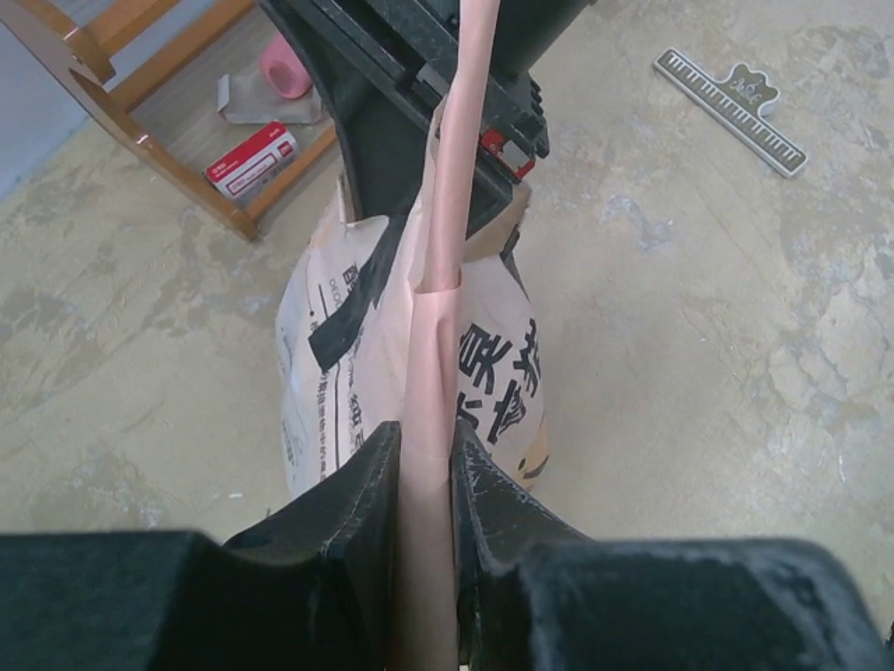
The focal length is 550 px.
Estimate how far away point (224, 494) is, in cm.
36.4
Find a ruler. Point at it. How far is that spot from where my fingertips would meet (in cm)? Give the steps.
Where the fingertips would meet: pixel (423, 431), depth ~ 14.8 cm
Ruler: pixel (734, 109), depth ~ 43.7 cm
Forward = object depth - fingertip depth = 43.7 - 14.8 = 28.9 cm
Right of the fingertips ~ 23.6 cm
Down from the fingertips ~ -21.2 cm
Total distance = sqrt(forward**2 + right**2 + down**2) = sqrt(28.9**2 + 23.6**2 + (-21.2)**2) = 42.9 cm
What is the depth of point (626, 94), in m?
0.455
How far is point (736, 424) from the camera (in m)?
0.366
